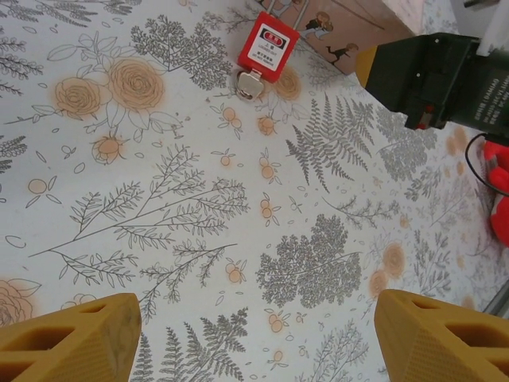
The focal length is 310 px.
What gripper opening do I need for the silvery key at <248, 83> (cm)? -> 2.4 centimetres
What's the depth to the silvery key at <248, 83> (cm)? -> 27.7 centimetres
